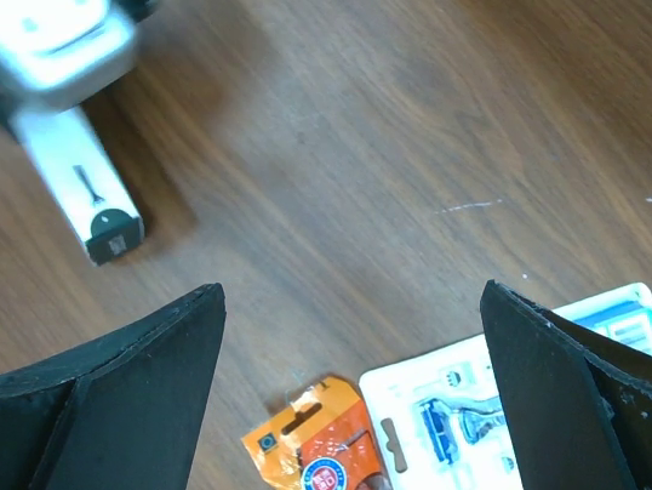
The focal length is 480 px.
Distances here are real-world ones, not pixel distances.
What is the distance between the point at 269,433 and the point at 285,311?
0.250ft

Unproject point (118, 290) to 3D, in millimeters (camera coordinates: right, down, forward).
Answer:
(-141, 31, 332)

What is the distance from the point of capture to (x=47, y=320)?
336mm

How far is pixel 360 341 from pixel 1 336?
24.5 cm

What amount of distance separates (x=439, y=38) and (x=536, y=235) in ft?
0.492

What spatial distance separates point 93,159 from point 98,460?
239mm

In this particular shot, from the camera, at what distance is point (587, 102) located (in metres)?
0.308

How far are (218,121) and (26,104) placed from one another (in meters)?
0.111

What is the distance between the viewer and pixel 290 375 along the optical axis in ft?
1.045

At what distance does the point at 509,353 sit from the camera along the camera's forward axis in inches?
4.77

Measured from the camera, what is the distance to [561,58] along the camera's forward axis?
12.25 inches

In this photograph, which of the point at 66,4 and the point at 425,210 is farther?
the point at 425,210

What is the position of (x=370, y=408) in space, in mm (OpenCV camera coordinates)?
(29, 106, 310)

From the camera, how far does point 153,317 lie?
0.114m

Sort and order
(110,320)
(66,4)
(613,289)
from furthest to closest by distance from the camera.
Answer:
(110,320) → (613,289) → (66,4)

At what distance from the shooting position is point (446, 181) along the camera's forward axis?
31.5cm

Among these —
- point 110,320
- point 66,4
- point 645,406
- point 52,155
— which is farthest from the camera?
point 110,320

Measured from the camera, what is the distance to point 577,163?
0.307 m

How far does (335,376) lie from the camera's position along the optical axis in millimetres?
316

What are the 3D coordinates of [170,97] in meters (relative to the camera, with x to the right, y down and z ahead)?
(-0.108, -0.103, 0.336)

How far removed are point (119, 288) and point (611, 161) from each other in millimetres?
343

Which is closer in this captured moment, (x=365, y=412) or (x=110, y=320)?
(x=365, y=412)

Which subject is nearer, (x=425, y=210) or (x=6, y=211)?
(x=425, y=210)
